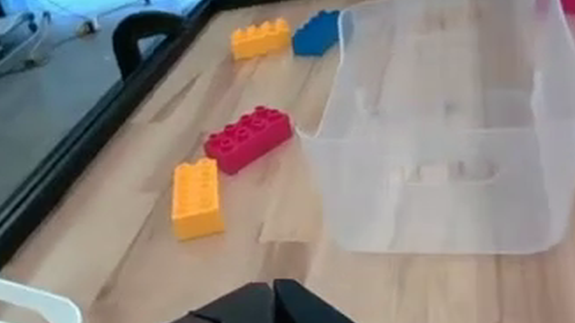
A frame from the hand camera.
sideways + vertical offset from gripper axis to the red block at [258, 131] Right 2.1 centimetres; down 4.1 centimetres.
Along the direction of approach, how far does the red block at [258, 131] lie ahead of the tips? 34.1 centimetres.
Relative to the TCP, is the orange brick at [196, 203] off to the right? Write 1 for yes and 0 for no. 0
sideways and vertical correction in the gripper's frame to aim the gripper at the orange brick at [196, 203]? Left 2.4 centimetres; down 7.3 centimetres.
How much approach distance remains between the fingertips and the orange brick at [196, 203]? 26.3 centimetres.
